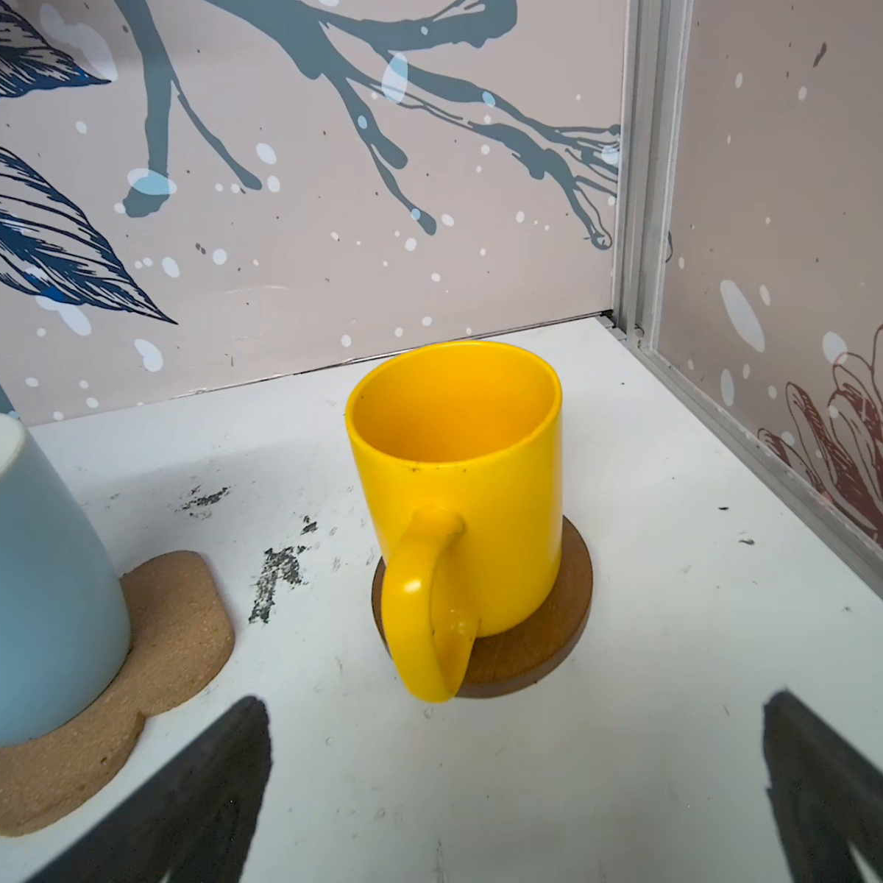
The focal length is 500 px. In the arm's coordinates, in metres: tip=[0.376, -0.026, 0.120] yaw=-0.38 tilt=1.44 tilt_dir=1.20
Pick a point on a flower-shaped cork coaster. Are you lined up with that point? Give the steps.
Flower-shaped cork coaster: pixel (20, 786)
Where the gripper would land, going straight down: below the image
Offset right in the image ≈ -0.192 m
Offset up in the image ≈ 0.034 m
Image right, in the arm's axes = (cos(yaw), sin(yaw)) = (cos(-0.38), sin(-0.38)) = (0.929, -0.371)
Image up, in the arm's axes = (-sin(yaw), cos(yaw)) = (0.371, 0.929)
Move = offset right * image right + offset up * image up = -0.192 * (0.929, -0.371) + 0.034 * (0.371, 0.929) = (-0.166, 0.103) m
New position = tip + move = (0.376, -0.026) + (-0.166, 0.103) = (0.210, 0.077) m
Distance to move = sqrt((-0.166)^2 + 0.103^2) = 0.195 m
Lined up (within 0.02 m)? 0.195 >= 0.02, so no
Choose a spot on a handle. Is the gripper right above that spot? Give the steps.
Handle: pixel (427, 636)
Where the gripper would land, going straight down: below the image
Offset right in the image ≈ -0.028 m
Offset up in the image ≈ 0.040 m
Image right, in the arm's axes = (cos(yaw), sin(yaw)) = (cos(-0.38), sin(-0.38)) = (0.929, -0.371)
Image up, in the arm's axes = (-sin(yaw), cos(yaw)) = (0.371, 0.929)
Move = offset right * image right + offset up * image up = -0.028 * (0.929, -0.371) + 0.040 * (0.371, 0.929) = (-0.011, 0.048) m
New position = tip + move = (0.376, -0.026) + (-0.011, 0.048) = (0.365, 0.022) m
Distance to move = sqrt((-0.011)^2 + 0.048^2) = 0.049 m
Lined up (within 0.02 m)? 0.049 >= 0.02, so no
